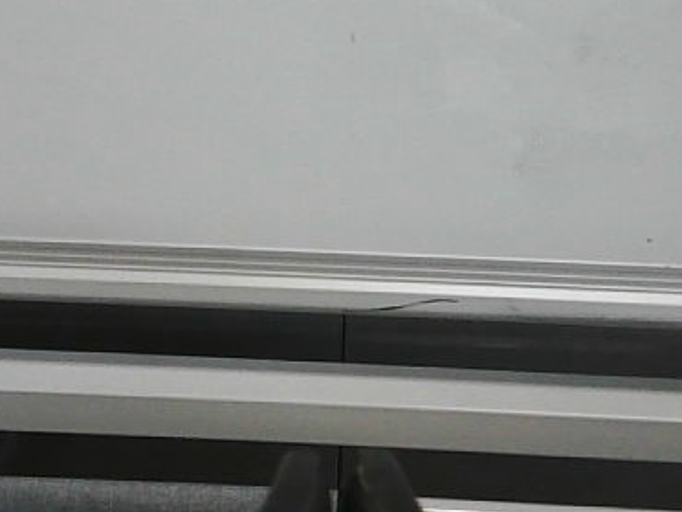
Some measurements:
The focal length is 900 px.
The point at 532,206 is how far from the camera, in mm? I'd say 247 mm.
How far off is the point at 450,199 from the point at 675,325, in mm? Estimated: 80 mm.
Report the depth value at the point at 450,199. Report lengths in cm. The point at 450,199 sits about 24.7 cm away.
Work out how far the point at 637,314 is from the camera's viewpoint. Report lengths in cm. It's 26.5 cm away.
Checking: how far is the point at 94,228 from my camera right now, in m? Roughly 0.258 m.
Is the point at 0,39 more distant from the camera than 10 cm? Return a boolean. true
